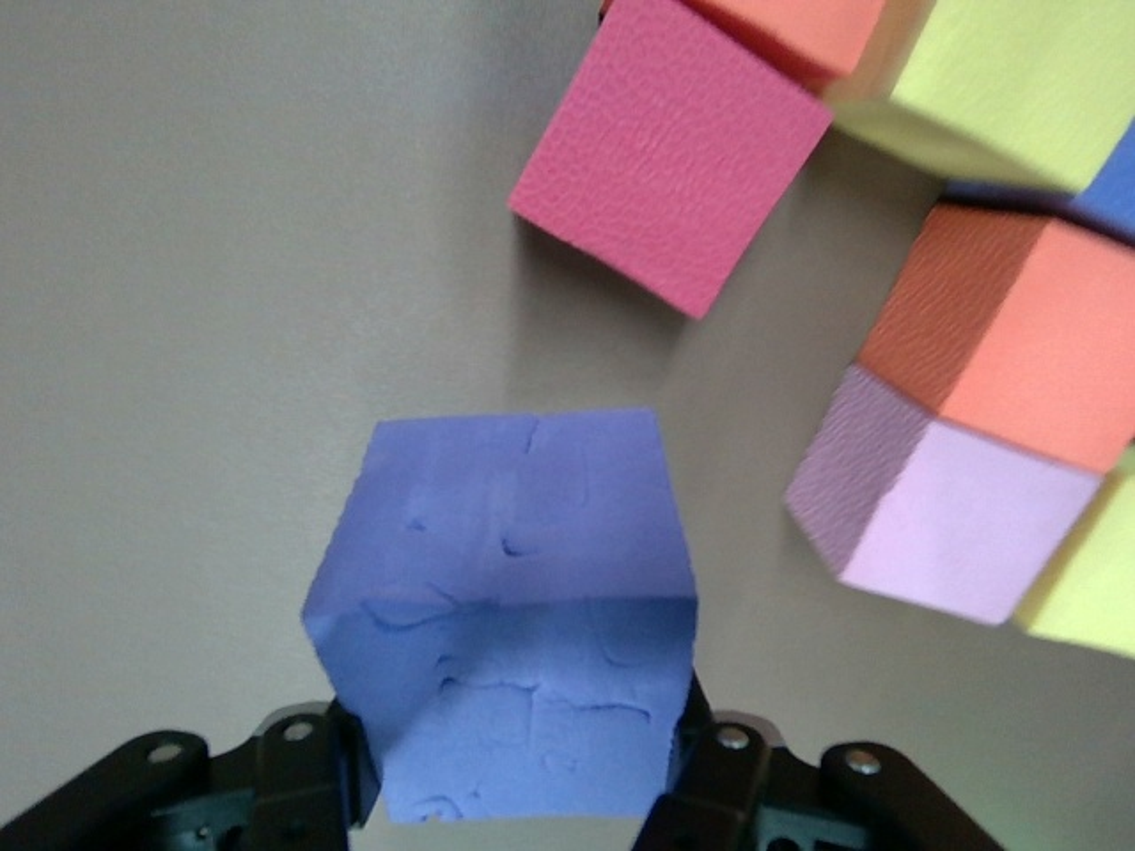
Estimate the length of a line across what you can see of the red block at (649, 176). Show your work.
Physical size ≈ 5.9 cm
Opposite edges: (597, 259), (735, 42)
Size in the image = sqrt((735 - 597)^2 + (259 - 42)^2) = 257 px
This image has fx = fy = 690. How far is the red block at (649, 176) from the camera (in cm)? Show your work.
Depth = focal length * physical size / size in the image = 690 * 5.9 / 257 = 15.8 cm
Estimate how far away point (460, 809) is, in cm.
13.5
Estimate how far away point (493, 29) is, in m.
0.205
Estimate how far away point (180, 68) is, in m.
0.205
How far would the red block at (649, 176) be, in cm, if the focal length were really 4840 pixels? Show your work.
Depth = focal length * physical size / size in the image = 4840 * 5.9 / 257 = 111.1 cm
